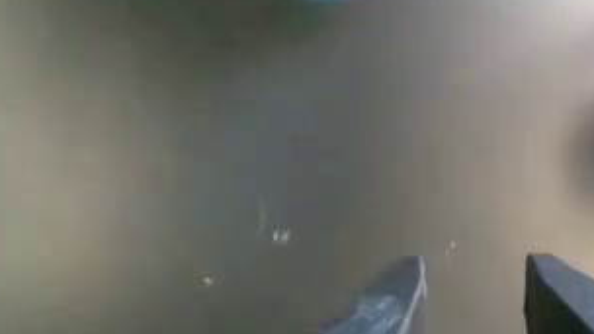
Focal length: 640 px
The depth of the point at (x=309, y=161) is 18 cm.
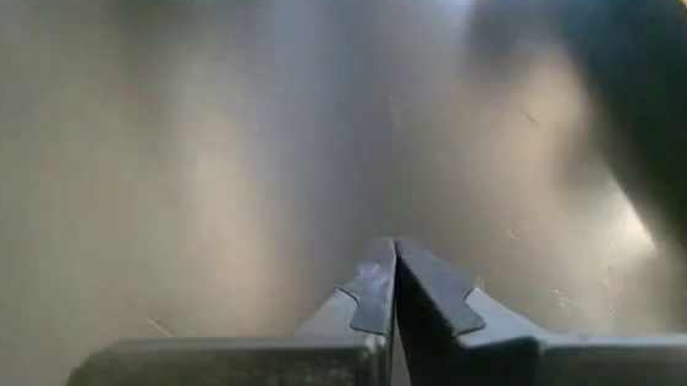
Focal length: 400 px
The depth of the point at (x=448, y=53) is 19 cm.
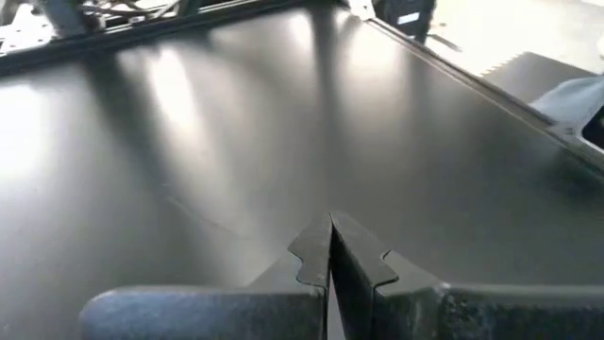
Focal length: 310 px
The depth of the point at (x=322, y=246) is 8 cm.
